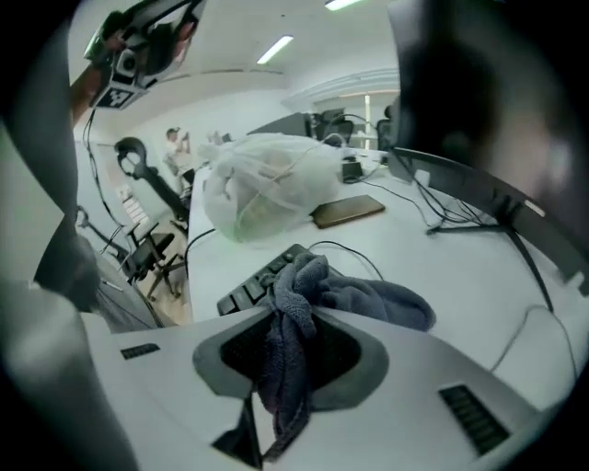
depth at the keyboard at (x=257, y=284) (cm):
15.8
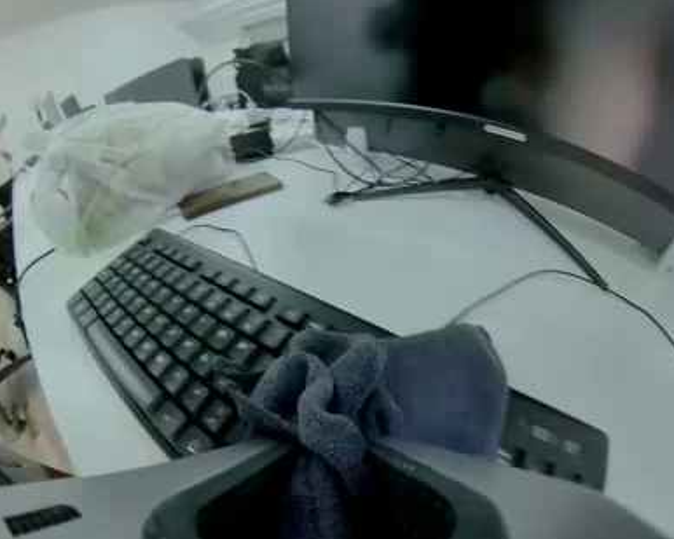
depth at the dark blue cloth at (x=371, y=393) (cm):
10.2
